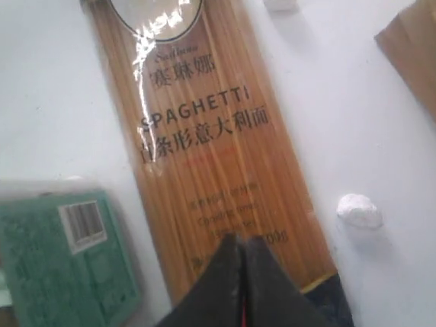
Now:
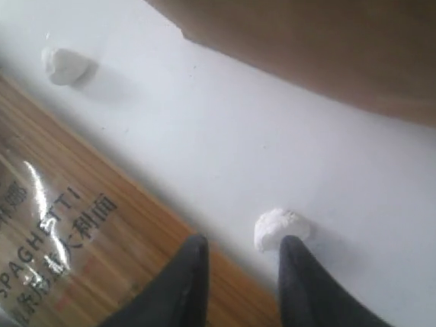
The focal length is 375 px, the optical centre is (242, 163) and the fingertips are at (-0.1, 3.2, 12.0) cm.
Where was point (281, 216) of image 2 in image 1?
[365, 203]
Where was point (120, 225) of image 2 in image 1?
[263, 136]
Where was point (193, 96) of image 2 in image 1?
[352, 81]
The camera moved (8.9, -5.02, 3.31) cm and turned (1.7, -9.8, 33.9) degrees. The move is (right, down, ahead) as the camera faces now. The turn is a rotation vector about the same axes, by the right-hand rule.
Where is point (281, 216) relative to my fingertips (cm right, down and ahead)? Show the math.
Match in image 1: (365, 203)
Lens distortion: small
Without the rotation = (365, 203) rotated by (-1.7, 9.8, -33.9) degrees = (442, 116)
Shift in x = 442 - 281 = 161 px
Pixels from centre = 442 - 242 = 200 px
Depth = (focal length * move right - pixels from centre * move ahead) / shift = (375 * 8.9 - 200 * 3.31) / 161 = (3337.5 - 662) / 161 = 2675.5 / 161 = 16.6 cm
Right of the camera = (x - centre x) * depth / focal length = (281 - 242) * 16.6 / 375 = 1.7 cm
Down from the camera = (y - centre y) * depth / focal length = (216 - 163) * 16.6 / 375 = 2.3 cm
Offset = (right, down, depth) - fingertips = (1.7, 2.3, 16.6) - (-0.1, 3.2, 12.0) = (1.8, -0.9, 4.6) cm
Between the fingers? no
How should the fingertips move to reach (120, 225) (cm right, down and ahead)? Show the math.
Match in image 1: (263, 136)
Lens distortion: small
Without the rotation = (263, 136) rotated by (-1.7, 9.8, -33.9) degrees = (309, 120)
Shift in x = 309 - 120 = 189 px
Pixels from centre = 309 - 242 = 67 px
Depth = (focal length * move right - pixels from centre * move ahead) / shift = (375 * 8.9 - 67 * 3.31) / 189 = (3337.5 - 221.77) / 189 = 3115.73 / 189 = 16.5 cm
Right of the camera = (x - centre x) * depth / focal length = (120 - 242) * 16.5 / 375 = -5.4 cm
Down from the camera = (y - centre y) * depth / focal length = (225 - 163) * 16.5 / 375 = 2.7 cm
Offset = (right, down, depth) - fingertips = (-5.4, 2.7, 16.5) - (-0.1, 3.2, 12.0) = (-5.3, -0.5, 4.5) cm
Between the fingers? no
